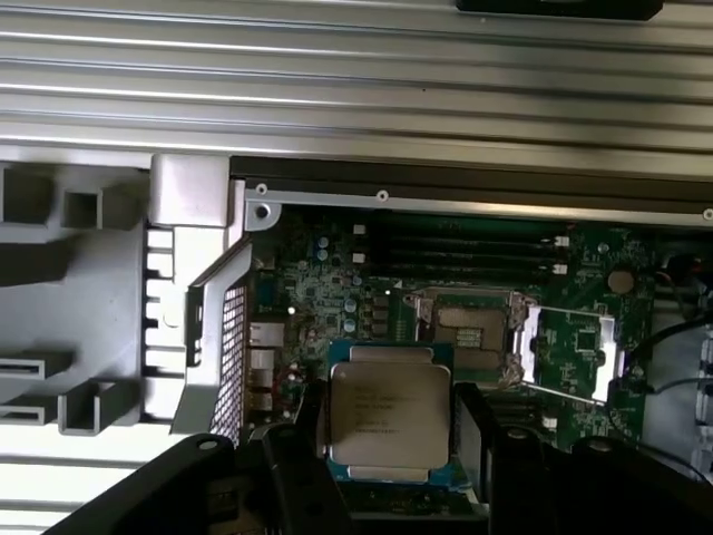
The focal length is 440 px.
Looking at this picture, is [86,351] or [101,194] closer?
[101,194]

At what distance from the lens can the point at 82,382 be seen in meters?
0.336

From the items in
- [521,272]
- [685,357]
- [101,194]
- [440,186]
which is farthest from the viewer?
[685,357]

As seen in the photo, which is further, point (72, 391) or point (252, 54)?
point (252, 54)

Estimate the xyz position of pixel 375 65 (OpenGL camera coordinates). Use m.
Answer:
(0.016, 0.165, -0.348)

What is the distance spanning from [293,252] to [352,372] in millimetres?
197

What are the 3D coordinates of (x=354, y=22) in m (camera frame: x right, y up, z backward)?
(-0.001, 0.198, -0.346)

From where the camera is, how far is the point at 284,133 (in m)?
0.346

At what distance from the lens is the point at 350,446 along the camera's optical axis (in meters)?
0.146

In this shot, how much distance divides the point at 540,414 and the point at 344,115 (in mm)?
276

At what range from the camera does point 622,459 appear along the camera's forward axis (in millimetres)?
96

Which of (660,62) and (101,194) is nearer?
(101,194)

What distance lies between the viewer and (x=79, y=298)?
0.342 metres

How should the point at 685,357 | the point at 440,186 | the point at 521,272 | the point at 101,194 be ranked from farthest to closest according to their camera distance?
the point at 685,357 > the point at 521,272 > the point at 101,194 > the point at 440,186

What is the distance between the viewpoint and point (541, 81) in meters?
0.350

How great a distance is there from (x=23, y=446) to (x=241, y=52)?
14.32 inches

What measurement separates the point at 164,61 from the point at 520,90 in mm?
283

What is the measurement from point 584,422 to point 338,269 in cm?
22.7

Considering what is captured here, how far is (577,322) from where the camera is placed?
33.6cm

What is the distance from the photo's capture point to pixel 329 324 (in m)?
0.335

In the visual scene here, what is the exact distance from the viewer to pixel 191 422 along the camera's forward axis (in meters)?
0.188

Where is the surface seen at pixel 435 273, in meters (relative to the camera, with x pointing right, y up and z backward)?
(0.060, -0.001, -0.331)

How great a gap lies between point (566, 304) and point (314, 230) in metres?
0.201
